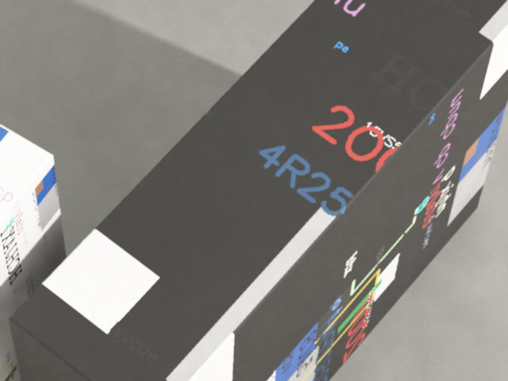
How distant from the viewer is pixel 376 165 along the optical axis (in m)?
0.655

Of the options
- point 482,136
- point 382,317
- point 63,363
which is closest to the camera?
point 63,363

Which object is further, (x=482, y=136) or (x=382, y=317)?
(x=382, y=317)

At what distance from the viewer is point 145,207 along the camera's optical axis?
645 mm

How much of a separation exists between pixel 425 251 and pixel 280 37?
157mm

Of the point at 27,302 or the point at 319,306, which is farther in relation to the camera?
the point at 319,306

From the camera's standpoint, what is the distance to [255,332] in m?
0.646

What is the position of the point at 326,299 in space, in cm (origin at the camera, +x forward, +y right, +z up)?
(70.3, 2.6, -4.0)

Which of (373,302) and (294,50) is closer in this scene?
(294,50)

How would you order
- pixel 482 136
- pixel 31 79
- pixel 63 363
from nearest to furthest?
pixel 63 363, pixel 482 136, pixel 31 79

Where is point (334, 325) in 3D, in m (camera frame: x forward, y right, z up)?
(0.740, 0.031, -0.052)

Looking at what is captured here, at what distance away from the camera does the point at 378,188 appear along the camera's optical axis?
666mm

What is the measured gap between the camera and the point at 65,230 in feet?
2.708

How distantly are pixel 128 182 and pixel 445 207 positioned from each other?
144mm

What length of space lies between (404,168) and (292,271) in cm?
6.9

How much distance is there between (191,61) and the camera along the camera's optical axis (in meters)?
0.867

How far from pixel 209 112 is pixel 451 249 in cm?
19.9

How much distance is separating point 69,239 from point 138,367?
21.3 cm

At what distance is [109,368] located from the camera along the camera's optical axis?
0.617 meters

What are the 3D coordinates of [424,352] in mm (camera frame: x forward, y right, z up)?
(804, 71, -67)

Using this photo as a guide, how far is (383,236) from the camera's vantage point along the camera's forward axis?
28.27 inches

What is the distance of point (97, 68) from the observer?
2.834ft

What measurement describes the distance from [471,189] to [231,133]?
0.571ft
